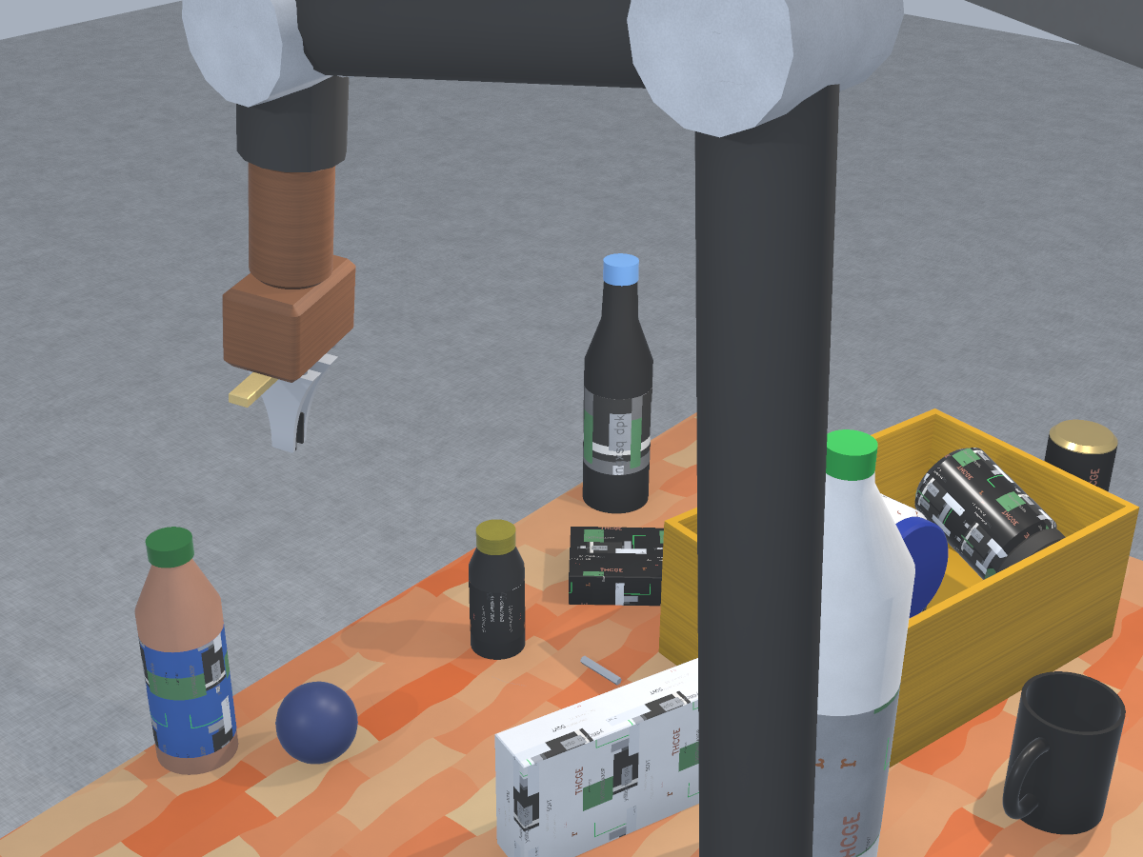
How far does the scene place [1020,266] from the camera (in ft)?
12.042

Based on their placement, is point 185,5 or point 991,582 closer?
point 185,5

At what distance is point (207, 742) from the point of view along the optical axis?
1.064 m

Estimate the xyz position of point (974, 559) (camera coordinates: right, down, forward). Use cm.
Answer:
(30.5, 9.9, 116.9)

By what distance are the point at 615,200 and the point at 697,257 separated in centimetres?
347.8

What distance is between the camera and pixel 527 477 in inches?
109.36

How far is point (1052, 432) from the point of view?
124.4 centimetres

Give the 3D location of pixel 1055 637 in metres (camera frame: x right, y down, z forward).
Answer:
(0.365, 0.157, 1.164)

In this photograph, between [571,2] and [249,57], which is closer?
[571,2]

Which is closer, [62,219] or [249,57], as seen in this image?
[249,57]

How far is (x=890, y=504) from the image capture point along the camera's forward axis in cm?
109.2

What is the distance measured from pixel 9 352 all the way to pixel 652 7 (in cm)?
291.5

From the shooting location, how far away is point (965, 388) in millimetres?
3104

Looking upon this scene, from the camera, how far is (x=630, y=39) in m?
0.571

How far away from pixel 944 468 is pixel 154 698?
606mm

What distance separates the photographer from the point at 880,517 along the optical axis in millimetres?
862

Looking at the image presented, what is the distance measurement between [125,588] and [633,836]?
162.1 centimetres
